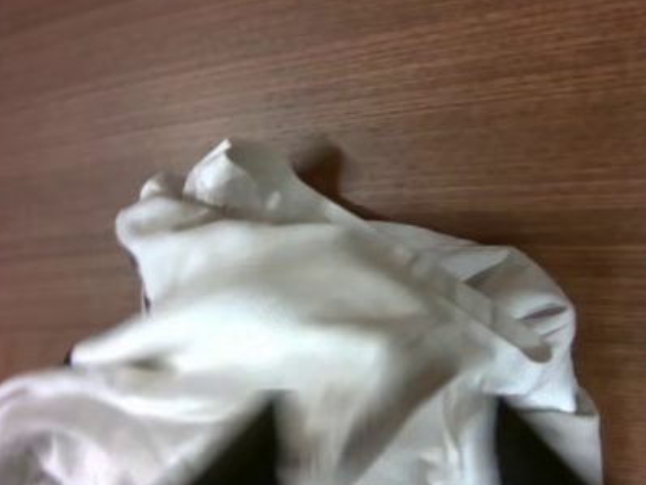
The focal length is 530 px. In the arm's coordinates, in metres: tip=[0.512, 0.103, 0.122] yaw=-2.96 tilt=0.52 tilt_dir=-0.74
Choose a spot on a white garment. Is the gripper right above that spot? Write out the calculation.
White garment: pixel (390, 320)
Where the gripper would land: (485, 320)
Error right in the image: about -0.031 m
Error up in the image: about 0.000 m
Image right, in the arm's axes = (cos(yaw), sin(yaw)) = (cos(-2.96), sin(-2.96)) = (-0.984, -0.181)
Image up, in the arm's axes = (-sin(yaw), cos(yaw)) = (0.181, -0.984)
Move = error right * image right + error up * image up = -0.031 * (-0.984, -0.181) + 0.000 * (0.181, -0.984) = (0.031, 0.006) m
Target = tip + move = (0.512, 0.103) + (0.031, 0.006) = (0.543, 0.109) m
Length of the move = sqrt(0.031^2 + 0.006^2) = 0.032 m
Lined up (within 0.02 m)? 0.032 >= 0.02, so no
